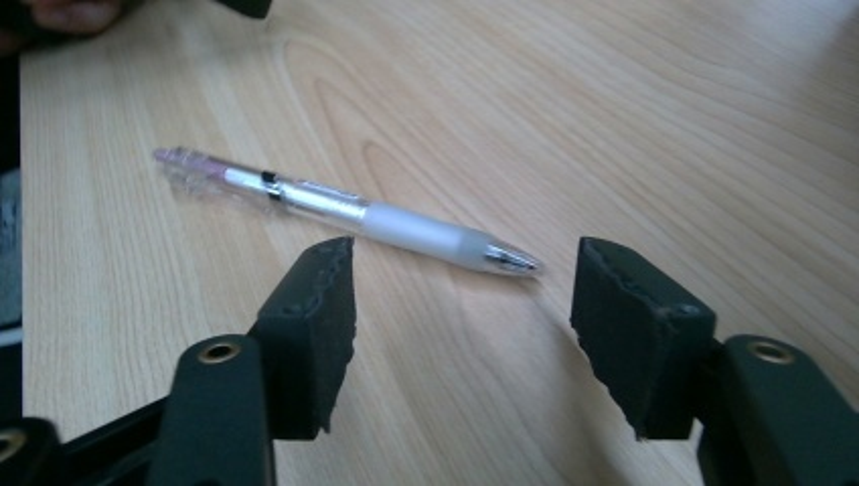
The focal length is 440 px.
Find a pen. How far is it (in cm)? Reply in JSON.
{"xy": [460, 246], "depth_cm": 12.6}
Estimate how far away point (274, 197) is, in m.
0.150
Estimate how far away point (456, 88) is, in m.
0.177
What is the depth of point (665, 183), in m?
0.138
